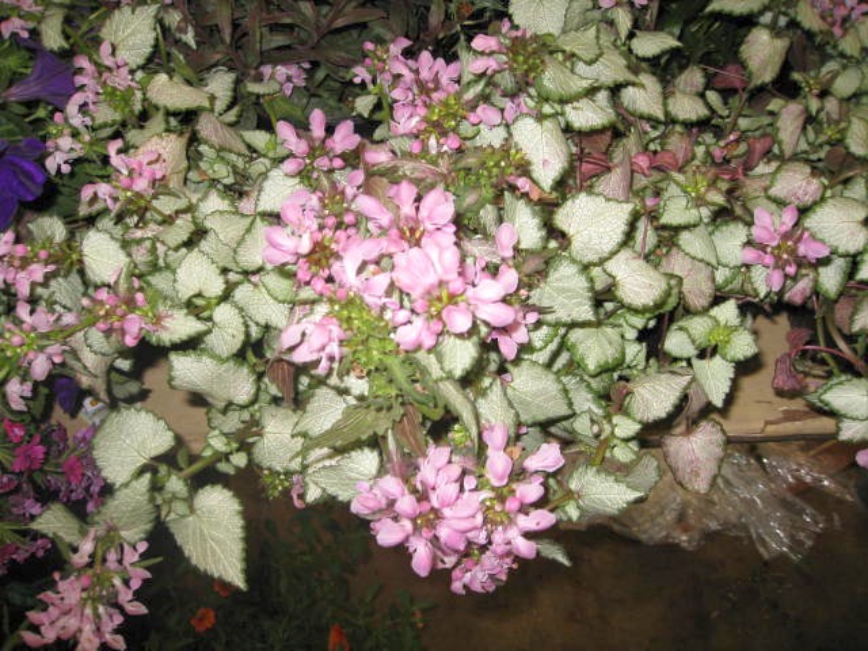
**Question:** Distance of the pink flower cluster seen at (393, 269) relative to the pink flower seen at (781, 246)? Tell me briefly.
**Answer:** approx 0.192 m

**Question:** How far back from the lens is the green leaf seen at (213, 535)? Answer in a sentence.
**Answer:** The depth is 0.322 m.

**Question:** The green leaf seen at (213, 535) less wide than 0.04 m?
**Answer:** Yes.

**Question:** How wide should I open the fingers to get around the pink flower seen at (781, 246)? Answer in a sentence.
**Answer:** I'd estimate 0.034 m.

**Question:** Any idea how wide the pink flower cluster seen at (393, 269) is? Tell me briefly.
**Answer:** The pink flower cluster seen at (393, 269): about 0.099 m.

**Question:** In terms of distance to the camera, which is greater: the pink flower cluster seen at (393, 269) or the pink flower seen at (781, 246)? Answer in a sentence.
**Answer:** It would be the pink flower.

